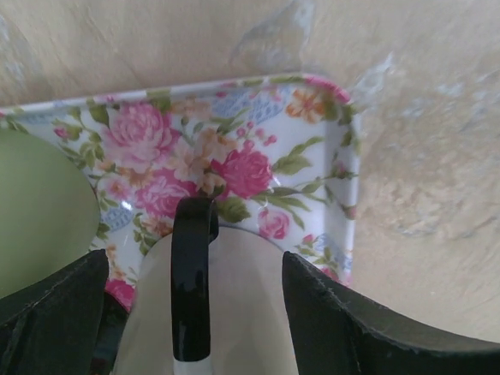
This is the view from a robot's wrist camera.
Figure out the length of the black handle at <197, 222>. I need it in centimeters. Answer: 6 cm
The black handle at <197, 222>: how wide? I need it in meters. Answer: 0.01 m
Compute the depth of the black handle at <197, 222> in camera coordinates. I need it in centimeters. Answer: 12 cm
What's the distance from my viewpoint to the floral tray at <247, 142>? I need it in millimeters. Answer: 156 mm
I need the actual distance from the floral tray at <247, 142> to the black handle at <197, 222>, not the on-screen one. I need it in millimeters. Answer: 50 mm
